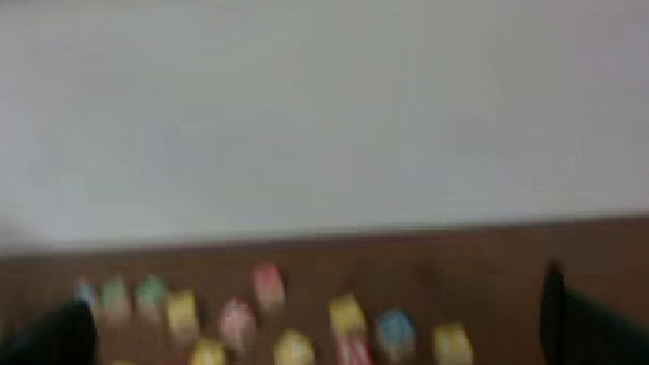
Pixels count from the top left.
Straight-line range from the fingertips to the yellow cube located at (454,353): 40.6 centimetres.
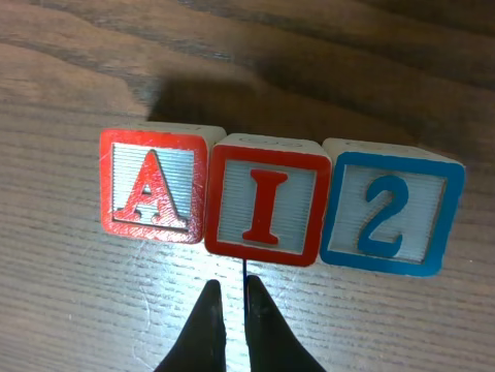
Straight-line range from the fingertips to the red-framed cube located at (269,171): 4.2 centimetres.
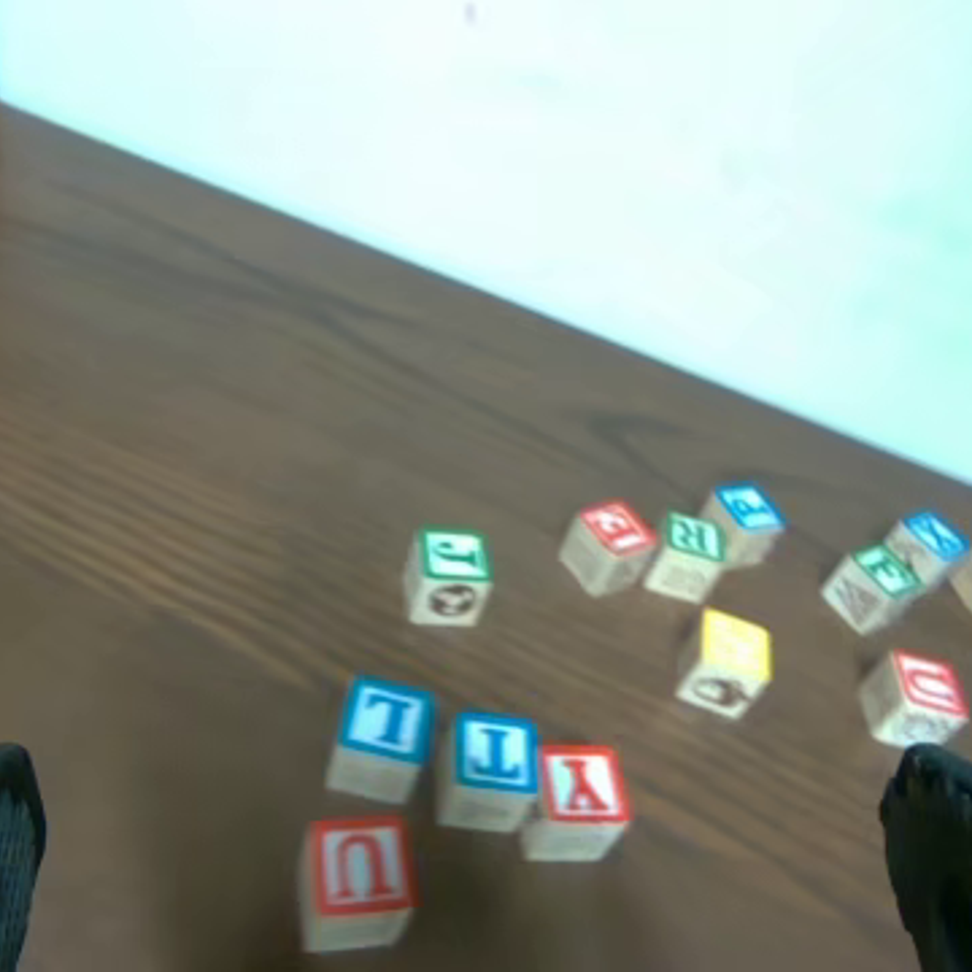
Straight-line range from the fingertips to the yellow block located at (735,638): 31.6 centimetres.
